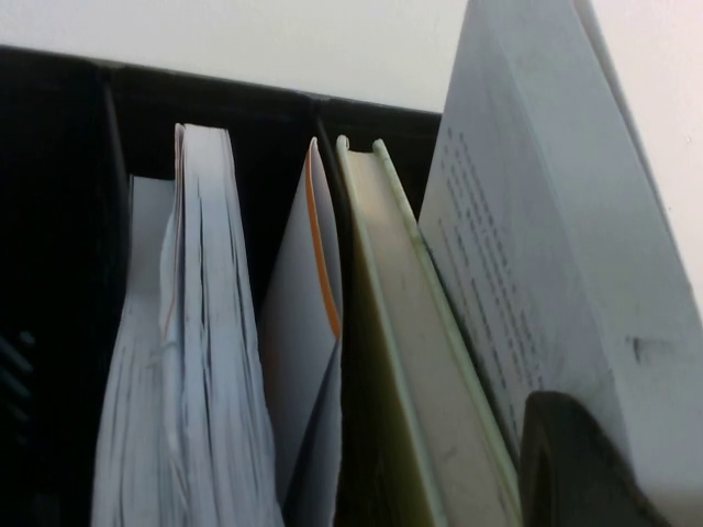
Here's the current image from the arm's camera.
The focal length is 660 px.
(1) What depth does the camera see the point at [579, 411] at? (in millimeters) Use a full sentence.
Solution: In this image, the depth of the point at [579, 411] is roughly 101 millimeters.
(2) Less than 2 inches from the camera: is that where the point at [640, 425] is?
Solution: nope
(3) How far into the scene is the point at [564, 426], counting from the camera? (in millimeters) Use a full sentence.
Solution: From the lens, the point at [564, 426] is about 96 millimeters away.
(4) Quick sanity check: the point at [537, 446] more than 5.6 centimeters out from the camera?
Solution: yep
